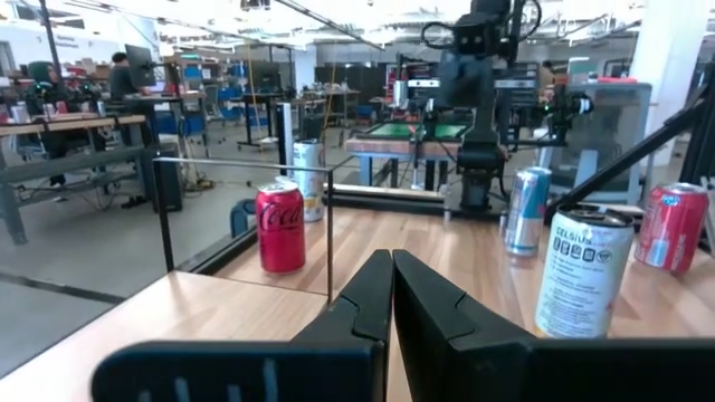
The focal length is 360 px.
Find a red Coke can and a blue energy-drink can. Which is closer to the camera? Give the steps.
Red Coke can: pixel (279, 199), depth ≈ 48.0 cm
Blue energy-drink can: pixel (532, 179), depth ≈ 54.1 cm
Compare the depths: 48.0 < 54.1
Answer: red Coke can
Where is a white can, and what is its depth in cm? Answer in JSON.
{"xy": [592, 230], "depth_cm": 27.1}
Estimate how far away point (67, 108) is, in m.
3.38
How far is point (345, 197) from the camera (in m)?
0.83
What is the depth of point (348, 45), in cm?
483.0
